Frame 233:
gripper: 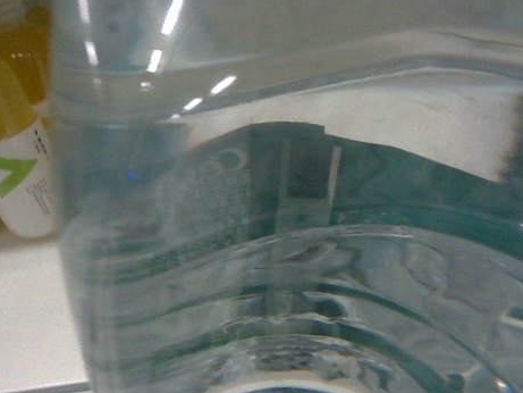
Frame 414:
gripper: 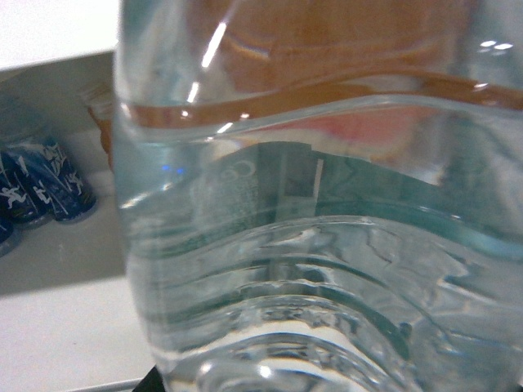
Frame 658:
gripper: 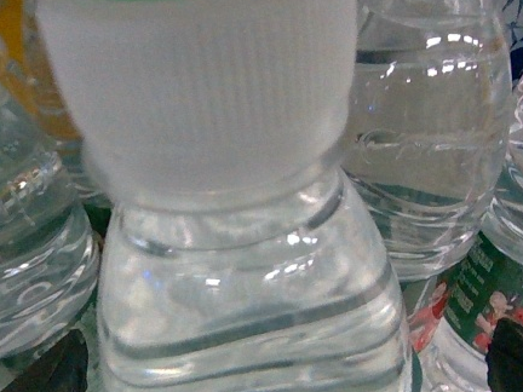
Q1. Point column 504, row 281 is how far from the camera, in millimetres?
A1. 173

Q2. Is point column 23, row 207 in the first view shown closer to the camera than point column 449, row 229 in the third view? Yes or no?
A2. No

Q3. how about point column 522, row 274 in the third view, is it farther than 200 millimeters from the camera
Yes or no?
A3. No

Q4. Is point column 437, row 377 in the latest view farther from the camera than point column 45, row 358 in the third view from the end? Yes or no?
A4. No

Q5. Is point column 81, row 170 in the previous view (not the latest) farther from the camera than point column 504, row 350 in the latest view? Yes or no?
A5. Yes

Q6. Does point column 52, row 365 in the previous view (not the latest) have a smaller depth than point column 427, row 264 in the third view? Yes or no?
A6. No

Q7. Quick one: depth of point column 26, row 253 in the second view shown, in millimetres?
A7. 467

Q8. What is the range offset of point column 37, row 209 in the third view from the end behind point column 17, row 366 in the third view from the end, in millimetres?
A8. 63

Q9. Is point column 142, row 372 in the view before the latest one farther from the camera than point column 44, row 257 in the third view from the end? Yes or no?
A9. No

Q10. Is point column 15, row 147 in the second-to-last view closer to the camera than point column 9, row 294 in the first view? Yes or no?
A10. No

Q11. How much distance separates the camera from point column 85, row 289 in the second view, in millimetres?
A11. 397

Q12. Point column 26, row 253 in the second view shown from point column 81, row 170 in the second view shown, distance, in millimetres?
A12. 145

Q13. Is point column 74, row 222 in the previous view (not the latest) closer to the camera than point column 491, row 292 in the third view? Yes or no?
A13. No

